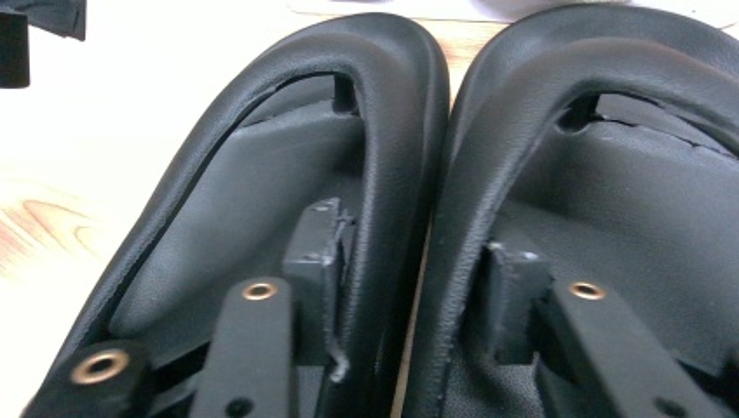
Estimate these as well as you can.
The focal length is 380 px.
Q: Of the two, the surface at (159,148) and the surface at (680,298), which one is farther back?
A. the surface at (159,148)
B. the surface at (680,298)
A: A
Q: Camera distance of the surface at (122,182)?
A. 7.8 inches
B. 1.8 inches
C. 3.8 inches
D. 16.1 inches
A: A
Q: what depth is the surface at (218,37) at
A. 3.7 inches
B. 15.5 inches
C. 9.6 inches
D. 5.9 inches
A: C
